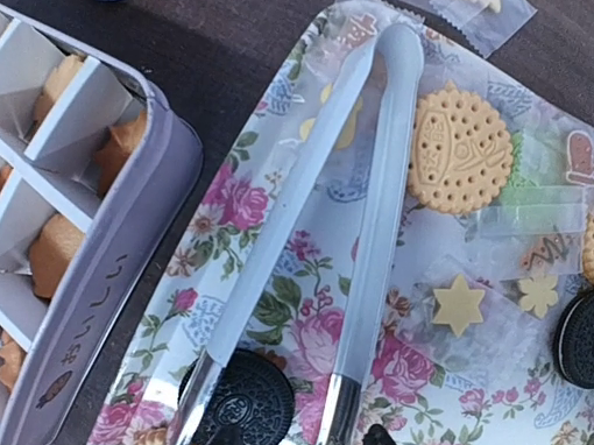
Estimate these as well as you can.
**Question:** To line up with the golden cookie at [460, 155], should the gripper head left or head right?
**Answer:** right

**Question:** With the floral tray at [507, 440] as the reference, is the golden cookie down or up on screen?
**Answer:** up

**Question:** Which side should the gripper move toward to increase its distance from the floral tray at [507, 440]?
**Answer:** left

